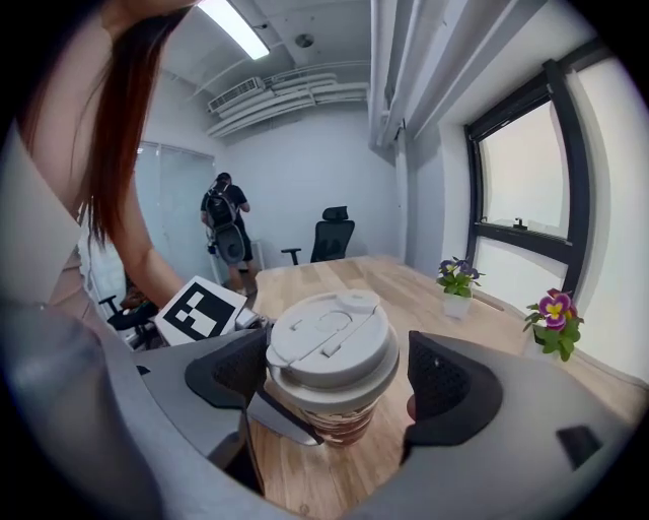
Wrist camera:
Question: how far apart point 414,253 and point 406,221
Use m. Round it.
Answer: 0.46

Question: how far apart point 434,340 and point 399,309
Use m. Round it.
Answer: 0.37

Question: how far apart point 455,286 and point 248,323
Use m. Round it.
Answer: 0.41

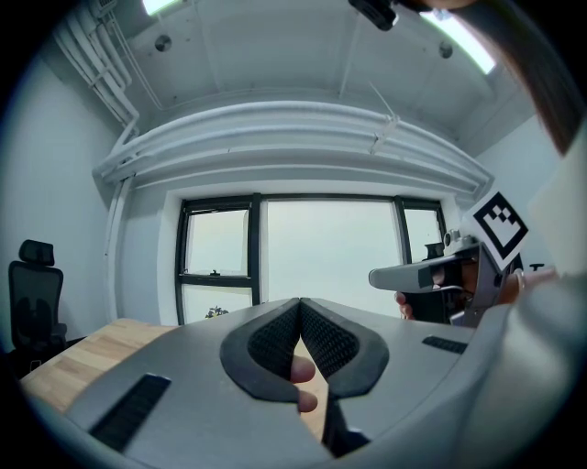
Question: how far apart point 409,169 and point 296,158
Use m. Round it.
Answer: 1.32

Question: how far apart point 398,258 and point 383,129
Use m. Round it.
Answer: 1.36

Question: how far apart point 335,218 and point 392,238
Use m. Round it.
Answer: 0.74

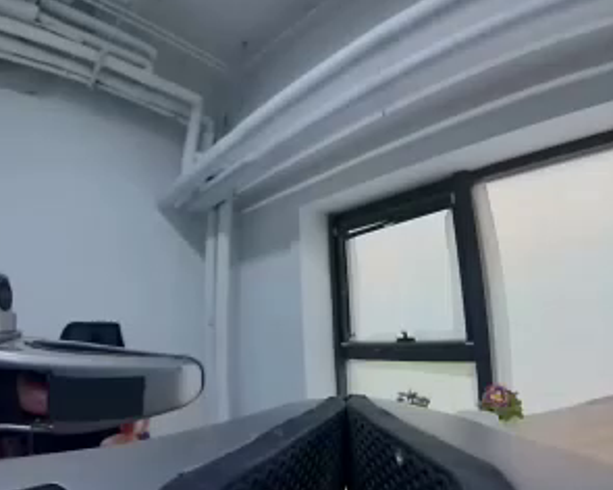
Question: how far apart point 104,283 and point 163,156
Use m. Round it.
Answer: 1.14

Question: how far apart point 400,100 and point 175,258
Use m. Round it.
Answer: 2.06

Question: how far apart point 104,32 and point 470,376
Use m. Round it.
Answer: 3.16

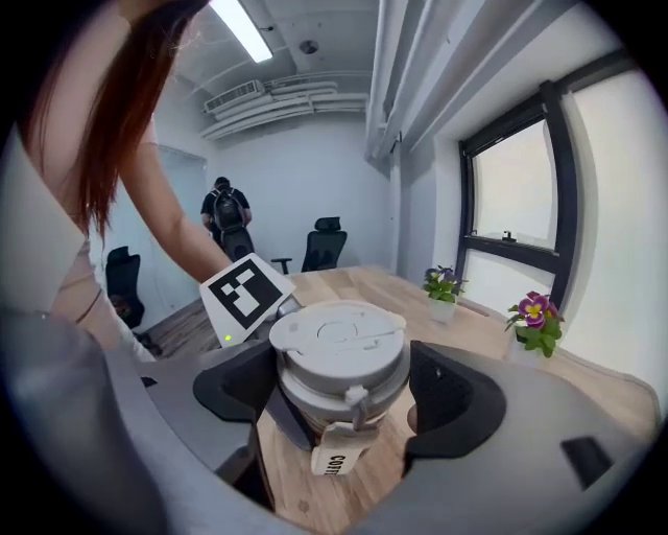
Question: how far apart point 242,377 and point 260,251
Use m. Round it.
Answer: 2.80

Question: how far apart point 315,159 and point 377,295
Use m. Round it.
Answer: 2.38

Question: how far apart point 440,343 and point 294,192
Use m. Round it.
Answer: 2.54

